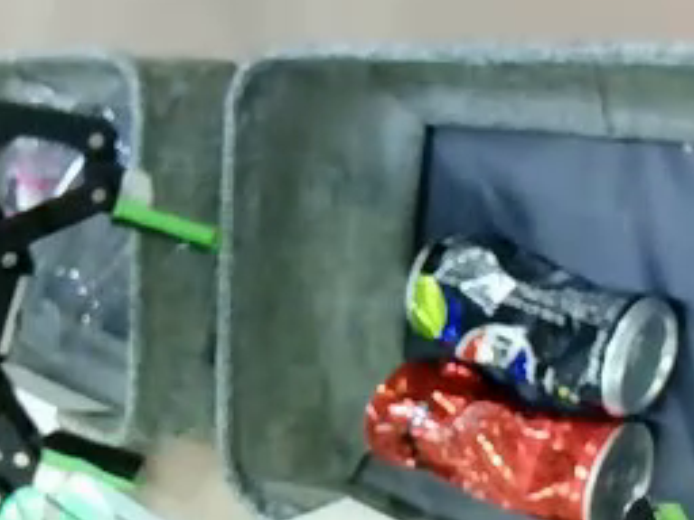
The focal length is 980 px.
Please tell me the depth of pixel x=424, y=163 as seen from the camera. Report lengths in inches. 19.7
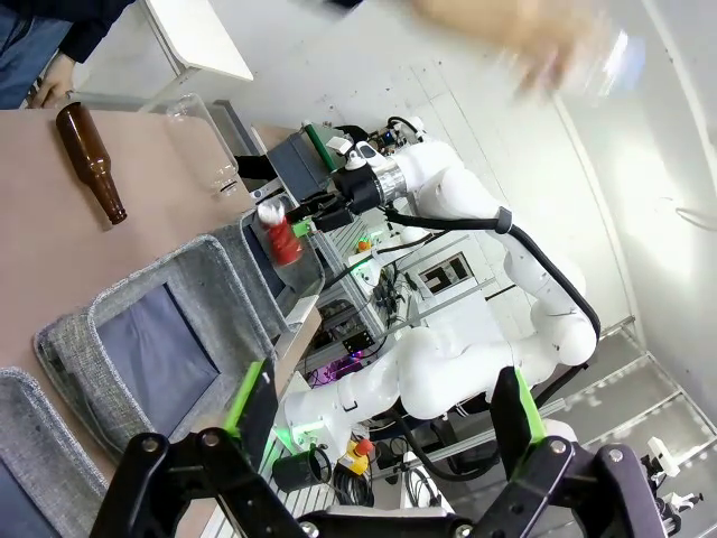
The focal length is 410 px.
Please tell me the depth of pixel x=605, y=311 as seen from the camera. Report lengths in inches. 119.2
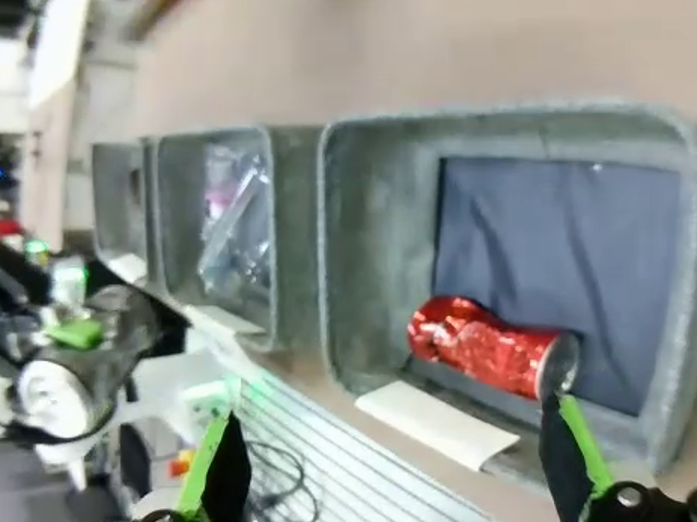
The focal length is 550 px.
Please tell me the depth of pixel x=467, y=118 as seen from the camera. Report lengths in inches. 13.0
